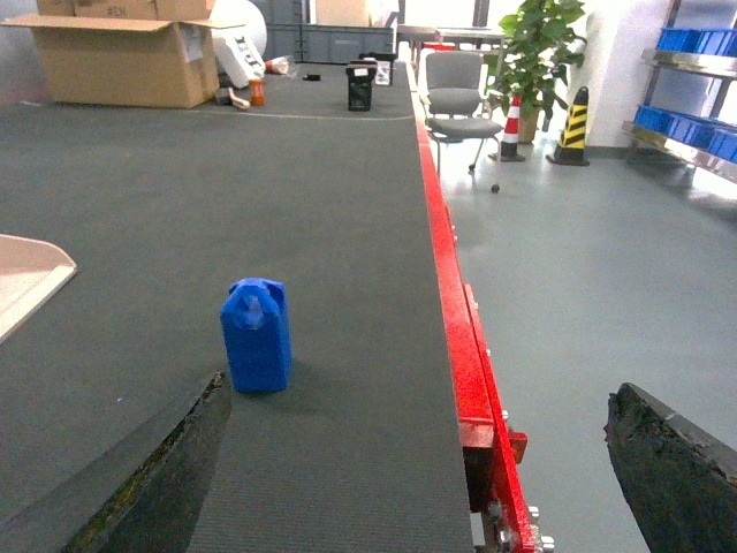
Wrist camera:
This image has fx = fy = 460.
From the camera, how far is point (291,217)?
I'd estimate 0.749 m.
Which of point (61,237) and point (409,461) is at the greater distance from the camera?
The more distant is point (61,237).
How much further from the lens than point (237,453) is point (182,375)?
Looks like 0.071 m.
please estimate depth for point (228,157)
Roughly 1.040 m.
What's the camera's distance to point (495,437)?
0.362 m, roughly.
